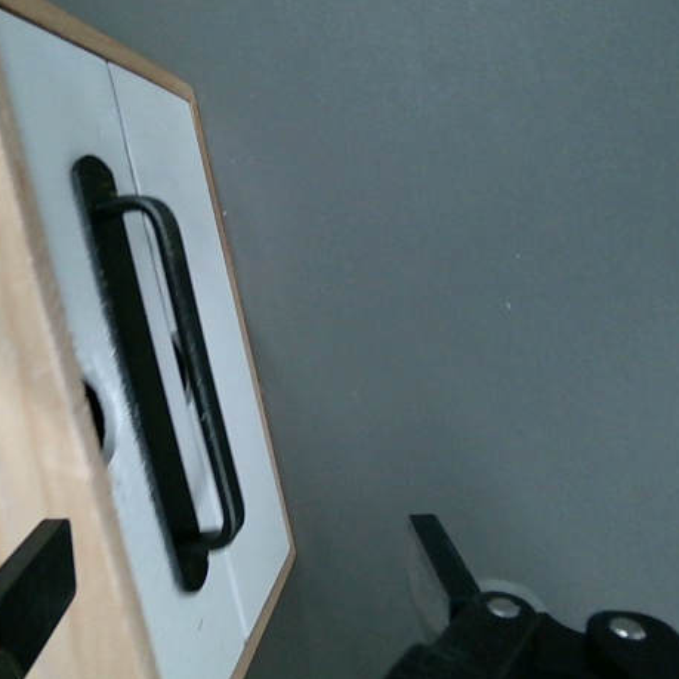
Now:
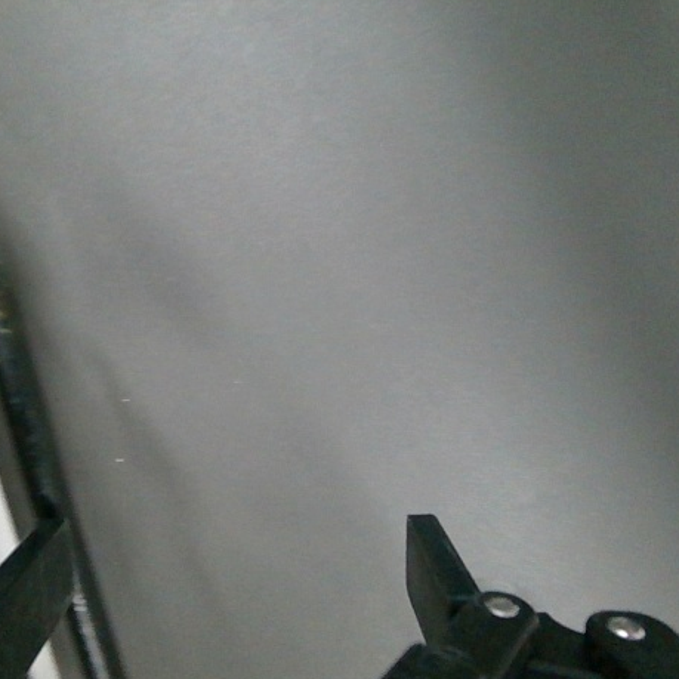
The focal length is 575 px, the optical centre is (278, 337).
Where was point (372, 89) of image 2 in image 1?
out of view
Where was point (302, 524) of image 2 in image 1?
[667, 367]
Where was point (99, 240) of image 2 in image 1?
[500, 124]
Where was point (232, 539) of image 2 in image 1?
[600, 377]
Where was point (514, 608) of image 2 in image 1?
on the gripper
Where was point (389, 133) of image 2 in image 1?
out of view
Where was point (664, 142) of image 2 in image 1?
out of view
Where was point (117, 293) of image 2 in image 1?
[512, 168]
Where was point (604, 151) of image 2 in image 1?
out of view
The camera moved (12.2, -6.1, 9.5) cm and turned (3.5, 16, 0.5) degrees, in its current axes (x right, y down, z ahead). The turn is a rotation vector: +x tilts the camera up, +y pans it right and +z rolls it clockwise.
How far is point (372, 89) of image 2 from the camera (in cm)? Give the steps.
Same point in image 1: out of view, so can't triangulate
Depth by eye: about 28.1 cm
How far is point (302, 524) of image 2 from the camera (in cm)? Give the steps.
Same point in image 1: (667, 367)
Lens distortion: small
Without the rotation = (667, 367) rotated by (-3.5, -16, -0.5) degrees = (467, 394)
Disparity in x = 467 - 302 = 165 px
Pixels from centre = 467 - 278 = 189 px
Depth = (focal length * move right - pixels from centre * move ahead) / disparity = (575 * 12.2 - 189 * 9.5) / 165 = (7015 - 1795.5) / 165 = 5219.5 / 165 = 31.6 cm
